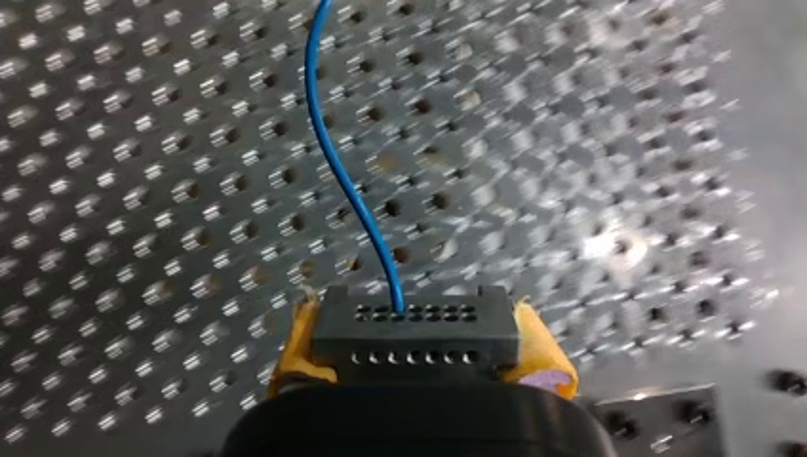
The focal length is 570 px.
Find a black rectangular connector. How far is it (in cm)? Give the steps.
Position in the image: (450, 341)
Edges: (314, 336), (516, 333)
Apparent size = √((516 - 314)² + (336 - 333)²) = 202 px
Real size ≈ 4.0 cm
Depth = focal length · real size / apparent size = 570 · 4.0 / 202 = 11.3 cm
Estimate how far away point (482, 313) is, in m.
0.119
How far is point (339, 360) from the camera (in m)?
0.114
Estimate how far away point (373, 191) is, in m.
0.233
